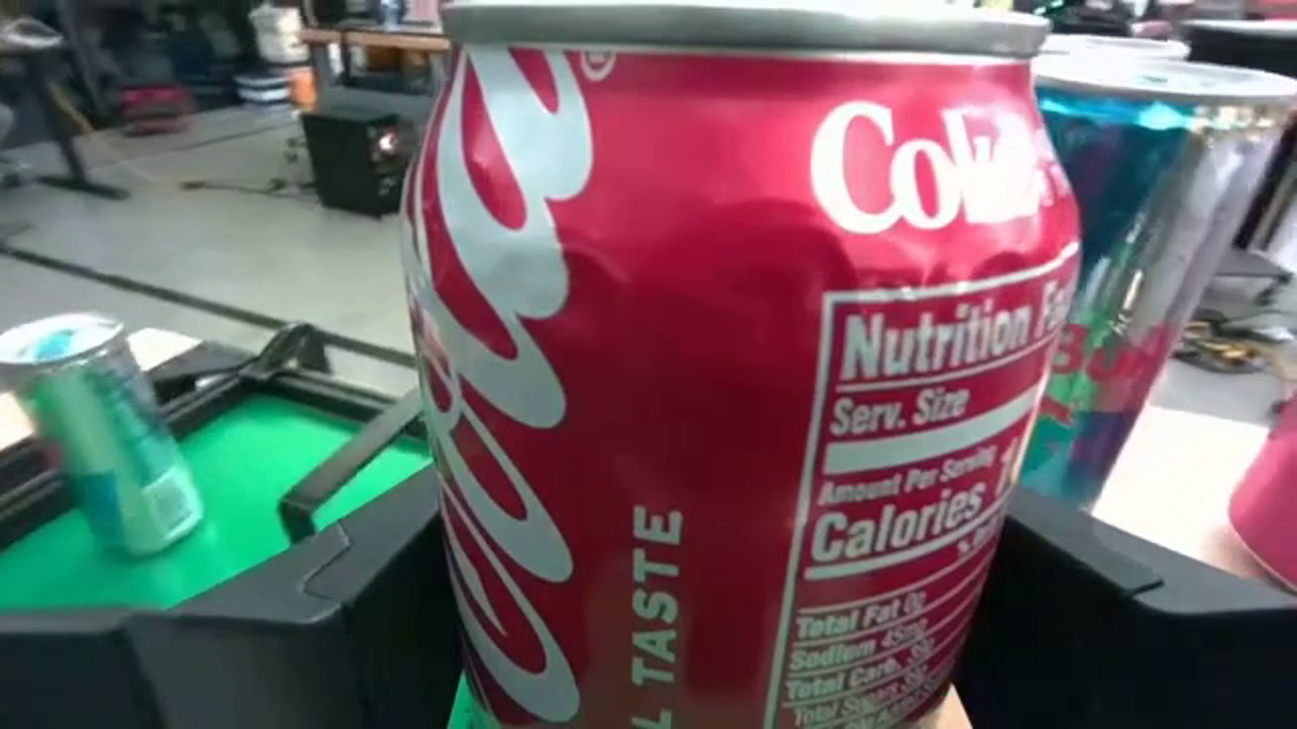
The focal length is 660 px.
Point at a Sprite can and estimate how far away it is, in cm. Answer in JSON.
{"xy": [69, 371], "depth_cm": 31.9}
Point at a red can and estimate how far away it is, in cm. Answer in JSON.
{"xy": [740, 211], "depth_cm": 4.3}
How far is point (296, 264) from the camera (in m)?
2.70
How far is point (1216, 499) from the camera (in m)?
0.21
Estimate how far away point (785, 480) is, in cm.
4.8
